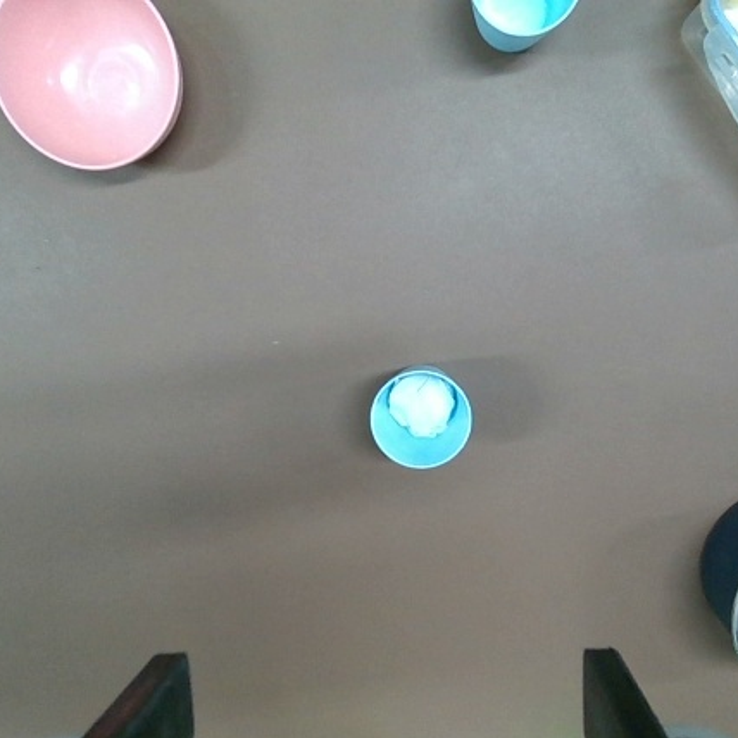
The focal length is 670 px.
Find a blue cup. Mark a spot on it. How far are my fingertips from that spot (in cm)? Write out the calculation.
Where the fingertips would meet: at (389, 659), depth ≈ 16.4 cm
Blue cup: at (397, 438), depth ≈ 56.0 cm
Ahead = object depth − fingertip depth = 56.0 − 16.4 = 39.6 cm
Right of the fingertips ≈ -1.9 cm
Down from the fingertips ≈ -4.1 cm
Total distance = √(ahead² + right² + down²) = √(39.6² + (-1.9)² + (-4.1)²) = 39.9 cm
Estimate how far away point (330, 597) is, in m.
0.64
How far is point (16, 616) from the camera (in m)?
0.65
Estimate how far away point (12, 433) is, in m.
0.60
